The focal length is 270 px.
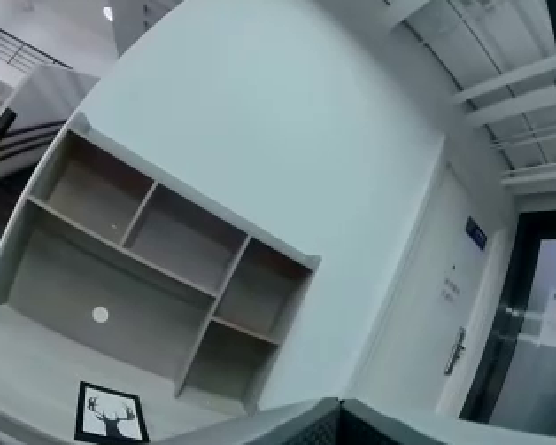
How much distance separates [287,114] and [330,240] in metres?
0.542

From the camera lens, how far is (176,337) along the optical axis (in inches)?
33.38

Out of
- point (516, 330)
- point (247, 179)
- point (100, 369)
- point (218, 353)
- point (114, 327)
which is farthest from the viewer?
point (516, 330)

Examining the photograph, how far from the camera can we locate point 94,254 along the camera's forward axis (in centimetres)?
79.2

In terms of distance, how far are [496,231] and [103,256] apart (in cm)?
239.8

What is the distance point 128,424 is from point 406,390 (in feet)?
4.624

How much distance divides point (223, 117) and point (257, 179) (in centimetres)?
25.9

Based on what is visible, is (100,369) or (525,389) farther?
(525,389)

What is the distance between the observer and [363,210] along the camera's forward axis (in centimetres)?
117.0

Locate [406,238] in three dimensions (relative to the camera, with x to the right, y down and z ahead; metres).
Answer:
(0.639, 0.065, 1.241)

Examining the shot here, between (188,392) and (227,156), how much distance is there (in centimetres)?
81.4

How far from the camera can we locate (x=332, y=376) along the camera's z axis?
1023mm

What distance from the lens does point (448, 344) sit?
4.512ft

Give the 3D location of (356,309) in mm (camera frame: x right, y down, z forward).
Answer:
(343, 383, 1104)

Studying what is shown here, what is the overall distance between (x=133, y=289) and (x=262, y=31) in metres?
1.120

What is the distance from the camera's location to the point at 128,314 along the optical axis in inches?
31.88

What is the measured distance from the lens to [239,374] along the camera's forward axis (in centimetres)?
88.7

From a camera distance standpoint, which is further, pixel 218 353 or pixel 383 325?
pixel 383 325

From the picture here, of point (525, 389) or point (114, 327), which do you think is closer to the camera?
point (114, 327)

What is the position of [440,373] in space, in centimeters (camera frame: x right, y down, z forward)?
(102.6, 96.2, 133.1)

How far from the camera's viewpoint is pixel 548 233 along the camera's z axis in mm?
1589

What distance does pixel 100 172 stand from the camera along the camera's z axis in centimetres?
83.6

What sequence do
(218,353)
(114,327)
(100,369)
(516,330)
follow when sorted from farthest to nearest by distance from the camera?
(516,330) > (218,353) > (114,327) > (100,369)
